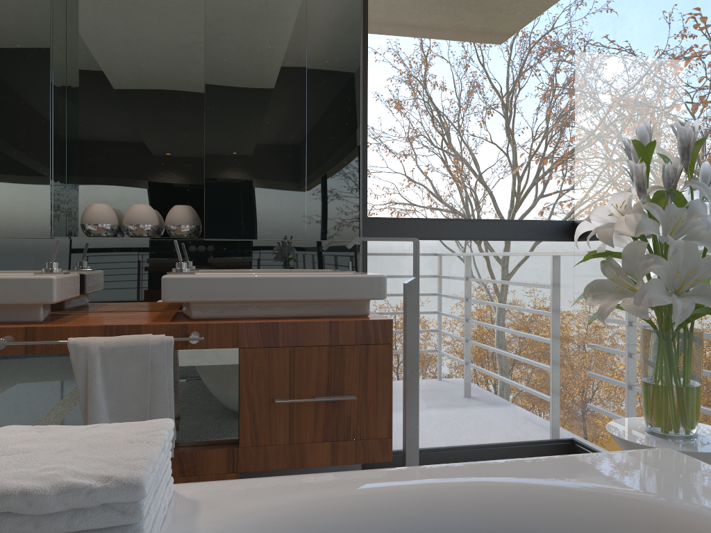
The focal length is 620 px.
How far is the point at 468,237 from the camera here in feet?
8.69

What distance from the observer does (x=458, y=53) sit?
16.9ft

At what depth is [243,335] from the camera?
1.97 m

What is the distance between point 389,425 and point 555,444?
106cm

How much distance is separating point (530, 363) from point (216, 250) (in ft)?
20.1

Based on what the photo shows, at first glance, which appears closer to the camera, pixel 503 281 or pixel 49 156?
pixel 49 156

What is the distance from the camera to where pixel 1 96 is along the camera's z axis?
2214 millimetres

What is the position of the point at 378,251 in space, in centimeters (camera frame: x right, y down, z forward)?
(19, -7, 502)

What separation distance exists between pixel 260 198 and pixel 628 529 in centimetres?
176

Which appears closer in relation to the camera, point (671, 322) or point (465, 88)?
point (671, 322)

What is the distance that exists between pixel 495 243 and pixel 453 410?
3.25 meters

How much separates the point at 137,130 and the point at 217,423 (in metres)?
1.28

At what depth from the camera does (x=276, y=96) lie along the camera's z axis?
7.96 ft

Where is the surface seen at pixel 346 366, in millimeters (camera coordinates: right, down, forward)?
(-29, 350, 2038)

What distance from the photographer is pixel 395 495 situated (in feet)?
3.55

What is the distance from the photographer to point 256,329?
197 centimetres

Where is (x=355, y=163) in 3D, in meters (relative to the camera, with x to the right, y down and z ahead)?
(0.00, -0.40, 2.52)

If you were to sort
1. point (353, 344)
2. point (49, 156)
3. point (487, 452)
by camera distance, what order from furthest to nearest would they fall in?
1. point (487, 452)
2. point (49, 156)
3. point (353, 344)

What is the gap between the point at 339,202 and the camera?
2.50 metres

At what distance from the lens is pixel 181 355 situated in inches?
77.6

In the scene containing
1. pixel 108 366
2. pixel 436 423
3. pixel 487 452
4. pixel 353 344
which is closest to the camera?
pixel 108 366

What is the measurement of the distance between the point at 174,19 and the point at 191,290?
127cm

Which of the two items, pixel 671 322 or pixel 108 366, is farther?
pixel 108 366
